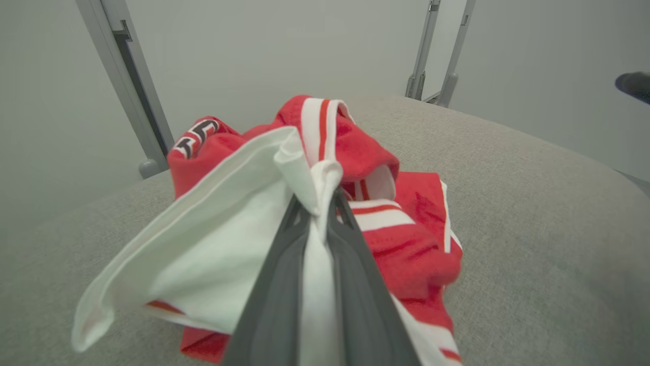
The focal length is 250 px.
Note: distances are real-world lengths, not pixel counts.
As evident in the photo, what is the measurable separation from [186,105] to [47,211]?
1.046 feet

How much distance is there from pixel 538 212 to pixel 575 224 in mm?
35

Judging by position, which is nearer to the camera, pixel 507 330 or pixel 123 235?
pixel 507 330

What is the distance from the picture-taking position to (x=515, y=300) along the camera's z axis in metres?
0.177

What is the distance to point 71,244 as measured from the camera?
0.652ft

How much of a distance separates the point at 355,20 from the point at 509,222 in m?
0.688

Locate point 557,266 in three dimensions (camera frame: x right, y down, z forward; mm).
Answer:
(198, 75, 203)

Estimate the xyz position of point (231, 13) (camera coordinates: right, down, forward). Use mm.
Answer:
(-188, -332, 491)

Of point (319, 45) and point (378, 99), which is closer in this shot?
point (378, 99)

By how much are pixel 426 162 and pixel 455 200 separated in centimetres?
6.9

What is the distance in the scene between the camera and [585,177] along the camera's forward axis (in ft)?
1.018

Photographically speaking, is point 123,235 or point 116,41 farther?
point 116,41

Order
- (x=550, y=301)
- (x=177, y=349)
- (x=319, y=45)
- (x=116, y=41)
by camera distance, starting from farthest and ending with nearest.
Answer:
(x=319, y=45) → (x=116, y=41) → (x=550, y=301) → (x=177, y=349)

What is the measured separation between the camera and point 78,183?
0.448m

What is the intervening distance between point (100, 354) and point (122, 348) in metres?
0.012

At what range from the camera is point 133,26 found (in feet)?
1.330

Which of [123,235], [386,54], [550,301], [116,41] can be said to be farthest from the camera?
[386,54]

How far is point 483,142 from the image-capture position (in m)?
0.364

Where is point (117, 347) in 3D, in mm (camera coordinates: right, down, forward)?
(-122, 100, 139)

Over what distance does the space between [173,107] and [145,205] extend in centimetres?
35.0

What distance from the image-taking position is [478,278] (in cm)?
18.9

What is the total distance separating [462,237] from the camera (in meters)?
0.219

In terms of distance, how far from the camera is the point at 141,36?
418mm
